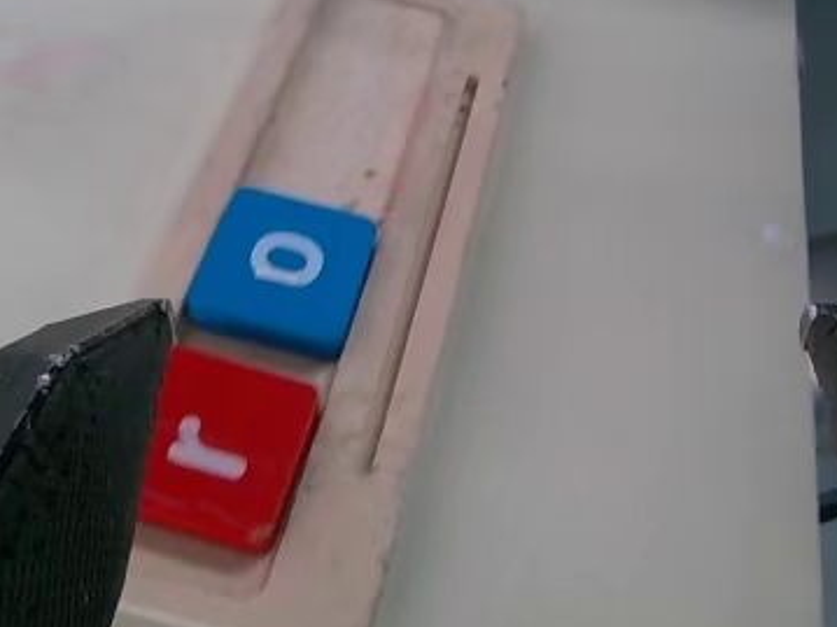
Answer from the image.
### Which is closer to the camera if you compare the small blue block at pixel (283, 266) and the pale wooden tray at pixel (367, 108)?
small blue block

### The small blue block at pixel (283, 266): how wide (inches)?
1.2

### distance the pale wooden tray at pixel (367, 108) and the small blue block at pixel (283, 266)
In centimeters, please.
5.1

